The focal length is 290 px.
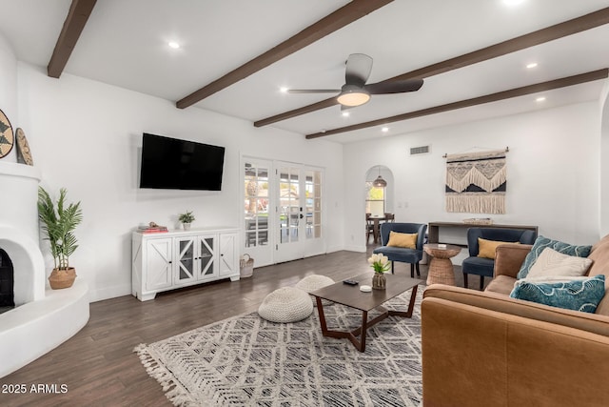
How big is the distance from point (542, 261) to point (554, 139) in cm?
338

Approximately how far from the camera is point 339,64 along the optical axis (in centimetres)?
327

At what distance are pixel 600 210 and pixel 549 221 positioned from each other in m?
0.75

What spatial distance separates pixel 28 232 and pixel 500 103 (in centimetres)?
623

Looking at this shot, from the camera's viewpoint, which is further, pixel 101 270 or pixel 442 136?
pixel 442 136

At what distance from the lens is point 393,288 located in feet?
9.35

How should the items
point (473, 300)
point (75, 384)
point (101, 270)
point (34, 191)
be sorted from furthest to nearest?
1. point (101, 270)
2. point (34, 191)
3. point (75, 384)
4. point (473, 300)

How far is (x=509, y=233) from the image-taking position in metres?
4.39

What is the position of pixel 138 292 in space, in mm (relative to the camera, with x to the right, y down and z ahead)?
(-2146, 1144, 3799)

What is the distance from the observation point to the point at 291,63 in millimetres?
3264

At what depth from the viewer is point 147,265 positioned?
12.3 ft

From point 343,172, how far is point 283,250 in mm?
2760

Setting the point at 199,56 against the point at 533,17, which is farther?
the point at 199,56

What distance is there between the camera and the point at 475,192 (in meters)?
5.52

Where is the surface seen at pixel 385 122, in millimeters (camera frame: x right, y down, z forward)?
(1485, -1477, 5367)

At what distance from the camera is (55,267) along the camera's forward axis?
10.6 ft

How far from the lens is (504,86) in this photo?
3.89 metres

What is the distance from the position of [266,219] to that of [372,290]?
3.38m

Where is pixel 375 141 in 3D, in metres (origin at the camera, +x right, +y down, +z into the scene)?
(1.69, -1.47, 6.99)

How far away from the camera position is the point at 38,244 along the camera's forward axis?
323 centimetres

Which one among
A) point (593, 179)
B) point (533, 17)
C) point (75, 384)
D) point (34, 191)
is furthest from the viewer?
point (593, 179)

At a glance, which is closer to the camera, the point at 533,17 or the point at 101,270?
the point at 533,17

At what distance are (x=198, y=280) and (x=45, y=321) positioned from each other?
1.92 m
